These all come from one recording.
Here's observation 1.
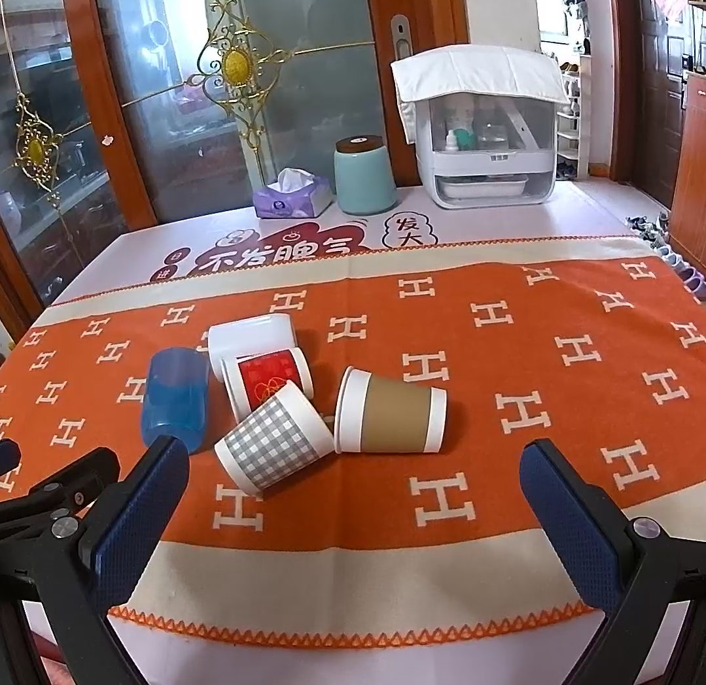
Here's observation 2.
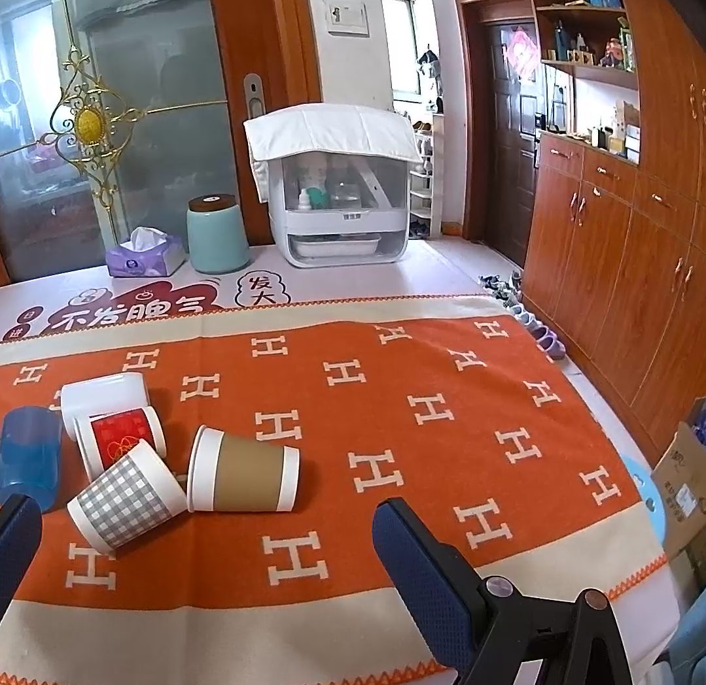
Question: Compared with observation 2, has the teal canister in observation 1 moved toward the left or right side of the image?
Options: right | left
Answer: right

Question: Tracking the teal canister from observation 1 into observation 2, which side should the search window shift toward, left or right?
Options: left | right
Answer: left

